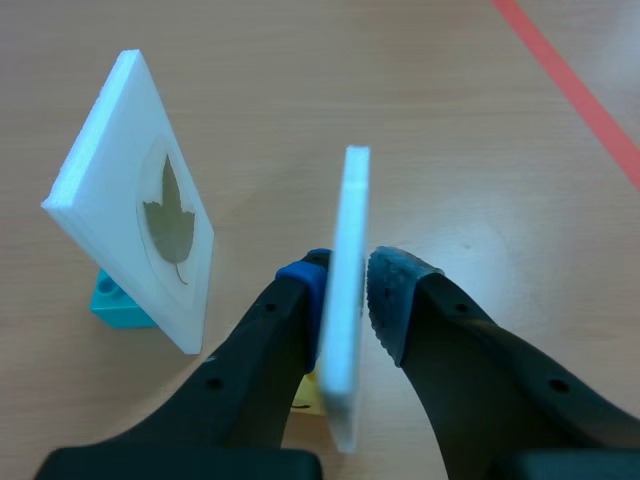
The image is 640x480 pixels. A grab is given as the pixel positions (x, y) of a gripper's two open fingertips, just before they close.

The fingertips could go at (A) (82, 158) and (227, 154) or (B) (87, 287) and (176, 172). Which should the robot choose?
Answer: A

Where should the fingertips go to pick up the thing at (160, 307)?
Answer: [[108, 305], [181, 109]]

